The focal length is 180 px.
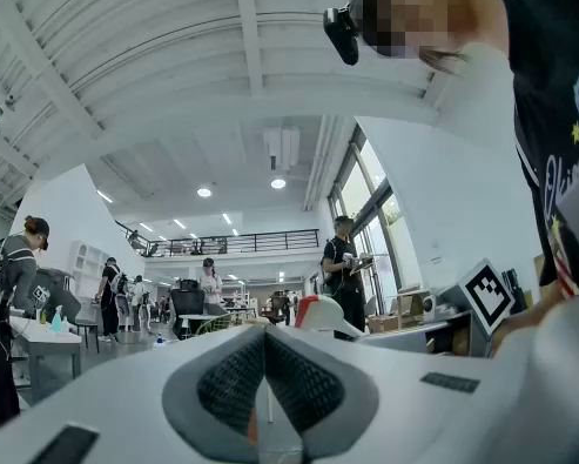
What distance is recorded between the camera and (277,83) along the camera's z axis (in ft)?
4.296

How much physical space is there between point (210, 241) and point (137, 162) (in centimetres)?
419.5

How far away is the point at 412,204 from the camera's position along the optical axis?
2.215 m

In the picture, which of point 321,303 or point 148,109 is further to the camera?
point 148,109

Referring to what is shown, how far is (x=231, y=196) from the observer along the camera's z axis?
274.21 inches

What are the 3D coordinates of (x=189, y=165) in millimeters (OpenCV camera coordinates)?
(-3468, -2414, 5443)

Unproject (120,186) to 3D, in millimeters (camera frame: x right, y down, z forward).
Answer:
(-6805, -1946, 5203)

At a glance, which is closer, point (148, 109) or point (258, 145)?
point (148, 109)

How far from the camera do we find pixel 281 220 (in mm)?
7258

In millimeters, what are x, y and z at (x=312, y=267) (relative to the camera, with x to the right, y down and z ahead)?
(933, 1377, 6910)

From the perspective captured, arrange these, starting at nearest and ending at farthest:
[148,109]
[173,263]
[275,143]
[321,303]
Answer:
[321,303], [148,109], [275,143], [173,263]

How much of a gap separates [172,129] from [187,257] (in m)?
5.617

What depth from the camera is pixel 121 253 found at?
3359mm

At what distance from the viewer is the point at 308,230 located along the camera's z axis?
22.076 ft

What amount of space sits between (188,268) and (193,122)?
19.576ft

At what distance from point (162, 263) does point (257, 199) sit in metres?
4.591

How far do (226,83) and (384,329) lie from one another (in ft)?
9.748

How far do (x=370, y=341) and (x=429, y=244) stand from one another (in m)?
2.479

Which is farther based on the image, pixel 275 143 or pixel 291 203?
pixel 291 203

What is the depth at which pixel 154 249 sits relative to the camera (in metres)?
6.061

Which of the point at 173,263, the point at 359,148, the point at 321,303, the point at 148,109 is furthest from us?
the point at 173,263

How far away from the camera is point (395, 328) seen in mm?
1755

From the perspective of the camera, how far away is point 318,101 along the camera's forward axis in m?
1.380
